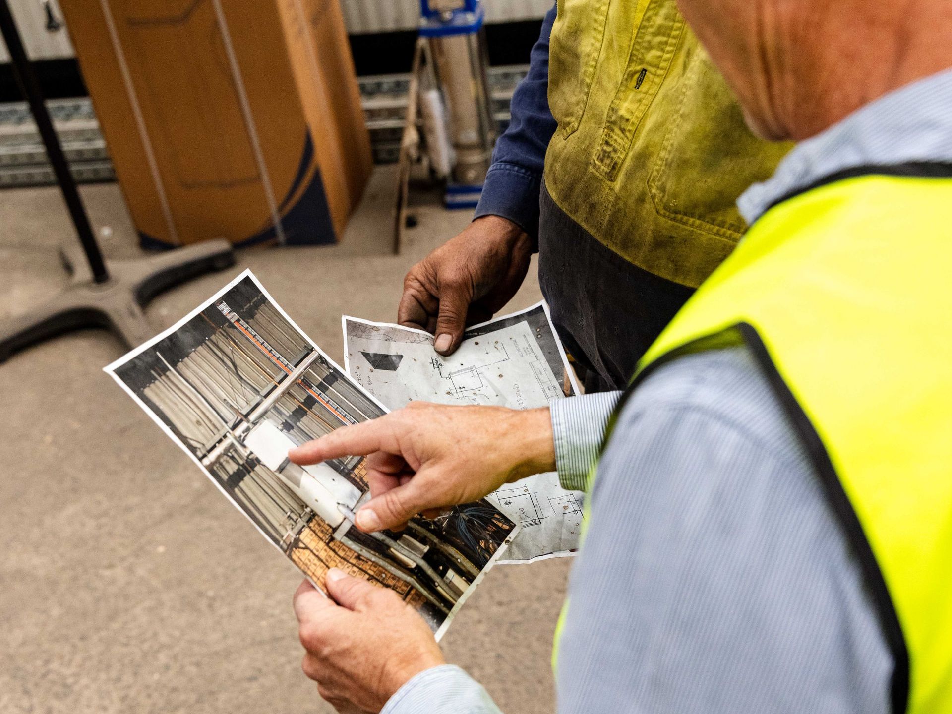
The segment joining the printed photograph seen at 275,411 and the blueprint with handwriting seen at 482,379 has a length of 0.176 metres.
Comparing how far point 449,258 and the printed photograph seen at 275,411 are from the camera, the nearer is the printed photograph seen at 275,411.
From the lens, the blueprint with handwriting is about 0.897 metres away.
